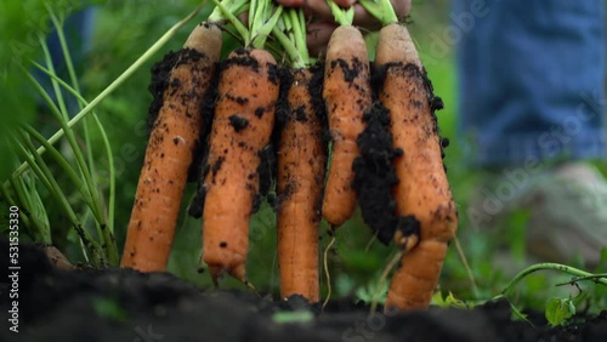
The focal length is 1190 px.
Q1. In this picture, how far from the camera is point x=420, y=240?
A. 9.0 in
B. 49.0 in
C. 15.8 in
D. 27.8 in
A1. D

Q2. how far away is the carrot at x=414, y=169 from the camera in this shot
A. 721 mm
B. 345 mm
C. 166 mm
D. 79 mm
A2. A

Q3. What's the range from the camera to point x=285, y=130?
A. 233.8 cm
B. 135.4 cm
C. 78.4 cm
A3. C

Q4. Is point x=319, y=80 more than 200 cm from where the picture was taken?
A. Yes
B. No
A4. B

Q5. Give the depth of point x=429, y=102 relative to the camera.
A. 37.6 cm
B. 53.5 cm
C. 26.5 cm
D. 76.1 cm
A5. D

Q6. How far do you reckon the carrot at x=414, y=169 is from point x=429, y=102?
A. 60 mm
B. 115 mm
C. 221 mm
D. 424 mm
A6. A

